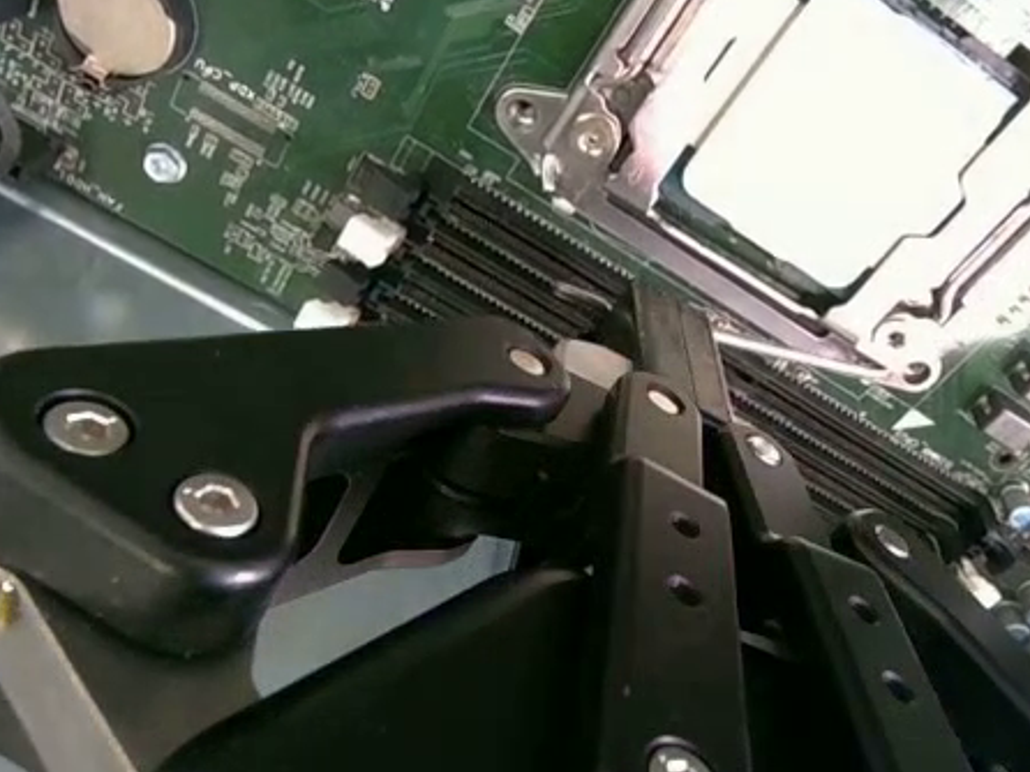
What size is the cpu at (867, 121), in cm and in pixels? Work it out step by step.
Real span ≈ 4.4 cm
Endpoints: (769, 253), (934, 33)
Apparent span = sqrt((934 - 769)^2 + (253 - 33)^2) = 275 px
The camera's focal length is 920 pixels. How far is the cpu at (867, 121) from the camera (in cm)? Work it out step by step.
Distance from the camera = focal length * real span / apparent span = 920 * 4.4 / 275 = 14.7 cm
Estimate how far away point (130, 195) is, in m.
0.178
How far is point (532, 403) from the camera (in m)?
0.108
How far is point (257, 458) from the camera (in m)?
0.078
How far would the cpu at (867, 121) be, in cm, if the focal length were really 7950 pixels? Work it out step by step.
Distance from the camera = focal length * real span / apparent span = 7950 * 4.4 / 275 = 127.2 cm
